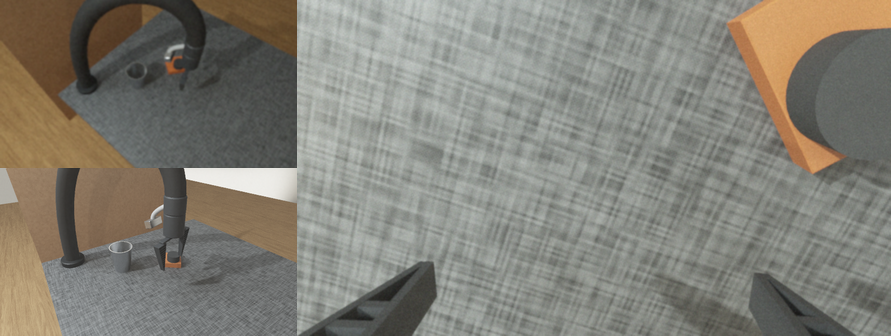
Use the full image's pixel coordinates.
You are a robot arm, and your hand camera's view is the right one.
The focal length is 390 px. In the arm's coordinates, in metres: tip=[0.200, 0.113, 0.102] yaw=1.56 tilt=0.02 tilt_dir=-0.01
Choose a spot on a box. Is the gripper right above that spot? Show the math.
Box: pixel (782, 45)
Where the gripper would land: (596, 185)
Error right in the picture ~ 0.075 m
Error up in the picture ~ 0.072 m
Picture right, in the arm's axes = (cos(yaw), sin(yaw)) = (cos(1.56), sin(1.56)) = (0.011, 1.000)
Picture up, in the arm's axes = (-sin(yaw), cos(yaw)) = (-1.000, 0.011)
Move = error right * picture right + error up * picture up = 0.075 * (0.011, 1.000) + 0.072 * (-1.000, 0.011) = (-0.071, 0.076) m
Goal = tip + move = (0.200, 0.113) + (-0.071, 0.076) = (0.129, 0.189) m
Distance to move = sqrt((-0.071)**2 + 0.076**2) = 0.104 m
Lined up (within 0.02 m)? 0.104 >= 0.02, so no
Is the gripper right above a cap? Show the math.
Cap: pixel (845, 93)
Where the gripper would land: (596, 185)
Error right in the picture ~ 0.089 m
Error up in the picture ~ 0.056 m
Picture right, in the arm's axes = (cos(yaw), sin(yaw)) = (cos(1.56), sin(1.56)) = (0.011, 1.000)
Picture up, in the arm's axes = (-sin(yaw), cos(yaw)) = (-1.000, 0.011)
Move = error right * picture right + error up * picture up = 0.089 * (0.011, 1.000) + 0.056 * (-1.000, 0.011) = (-0.055, 0.090) m
Goal = tip + move = (0.200, 0.113) + (-0.055, 0.090) = (0.145, 0.203) m
Distance to move = sqrt((-0.055)**2 + 0.090**2) = 0.105 m
Lined up (within 0.02 m)? 0.105 >= 0.02, so no
